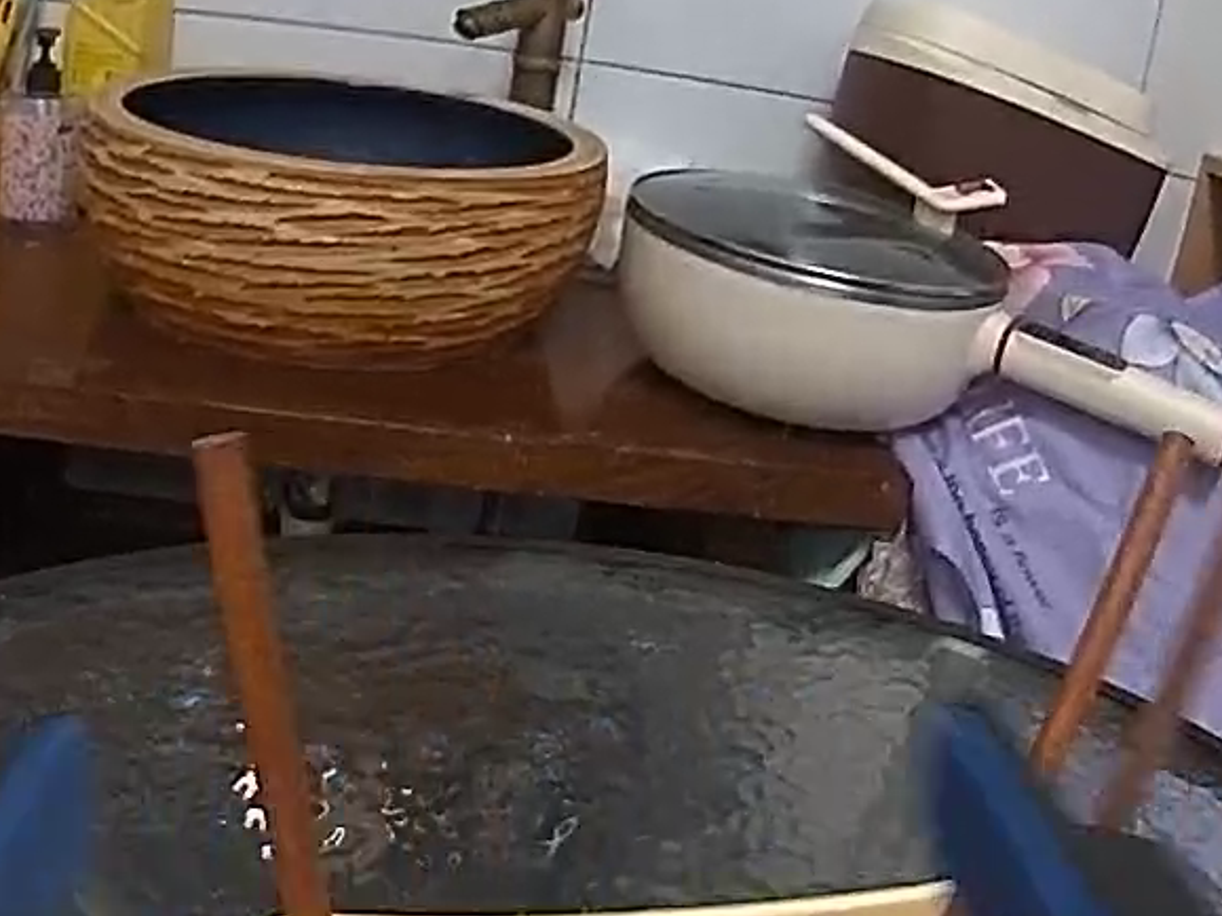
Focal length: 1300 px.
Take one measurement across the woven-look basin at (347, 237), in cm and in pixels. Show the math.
True size ≈ 35.5 cm
Opposite edges: (80, 209), (594, 233)
Size in the image = sqrt((594 - 80)^2 + (233 - 209)^2) = 515 px
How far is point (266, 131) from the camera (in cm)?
106.1
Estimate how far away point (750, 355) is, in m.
0.832
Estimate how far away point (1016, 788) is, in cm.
10.5
